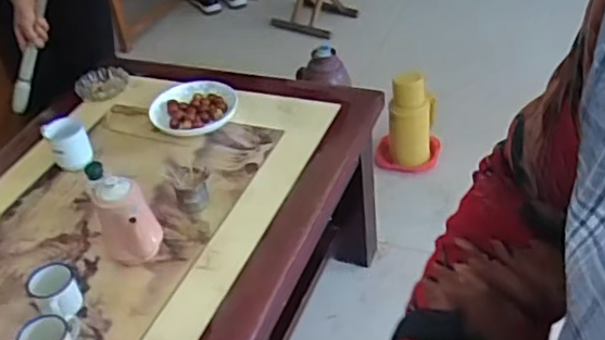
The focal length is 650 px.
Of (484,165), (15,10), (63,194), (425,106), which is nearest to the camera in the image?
(484,165)

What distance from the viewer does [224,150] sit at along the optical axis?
58.27 inches

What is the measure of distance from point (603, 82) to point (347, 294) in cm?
156.5

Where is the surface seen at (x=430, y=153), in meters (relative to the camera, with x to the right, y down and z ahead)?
(0.439, -0.055, 2.240)

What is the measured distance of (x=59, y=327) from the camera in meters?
1.005

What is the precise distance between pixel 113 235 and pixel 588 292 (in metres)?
1.078

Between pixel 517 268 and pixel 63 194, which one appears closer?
pixel 517 268

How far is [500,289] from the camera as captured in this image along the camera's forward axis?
0.373m

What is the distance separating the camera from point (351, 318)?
1.697m

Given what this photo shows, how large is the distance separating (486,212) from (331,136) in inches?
42.29

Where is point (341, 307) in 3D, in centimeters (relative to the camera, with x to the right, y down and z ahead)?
(10.4, 36.7, 172.4)

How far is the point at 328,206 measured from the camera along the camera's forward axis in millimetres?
1354

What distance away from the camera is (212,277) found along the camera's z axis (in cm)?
114.6

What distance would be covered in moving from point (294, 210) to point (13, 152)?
26.20 inches

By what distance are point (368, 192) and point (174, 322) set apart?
2.738 feet

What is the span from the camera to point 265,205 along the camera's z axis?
1326 millimetres

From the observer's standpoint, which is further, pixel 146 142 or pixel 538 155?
pixel 146 142

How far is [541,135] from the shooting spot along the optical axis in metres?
0.361

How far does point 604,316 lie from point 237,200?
1131mm

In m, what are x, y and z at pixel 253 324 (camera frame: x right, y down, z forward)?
(-0.083, 0.263, 1.101)

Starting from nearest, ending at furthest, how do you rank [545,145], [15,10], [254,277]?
[545,145] < [254,277] < [15,10]

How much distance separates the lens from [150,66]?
1846 mm

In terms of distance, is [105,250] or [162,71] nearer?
[105,250]
